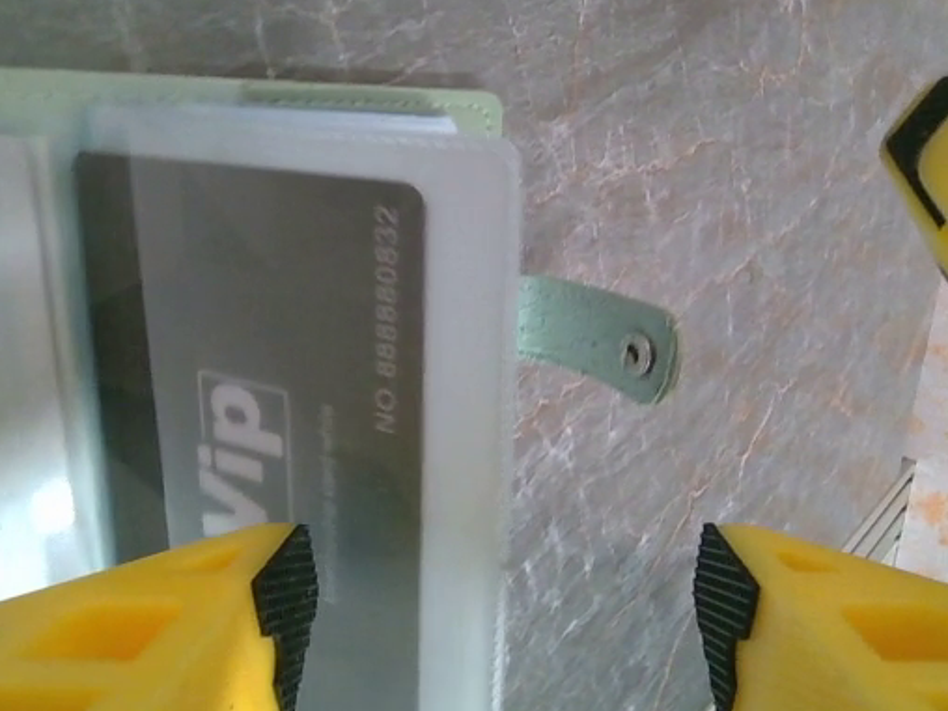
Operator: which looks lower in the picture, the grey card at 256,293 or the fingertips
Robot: The fingertips
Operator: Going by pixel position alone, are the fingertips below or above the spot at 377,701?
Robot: Above
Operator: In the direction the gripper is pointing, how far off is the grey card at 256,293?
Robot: 1.2 centimeters
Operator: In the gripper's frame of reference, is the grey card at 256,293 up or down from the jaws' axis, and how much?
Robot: Up by 3.1 centimeters
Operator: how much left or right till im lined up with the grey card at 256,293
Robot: Left by 3.1 centimeters
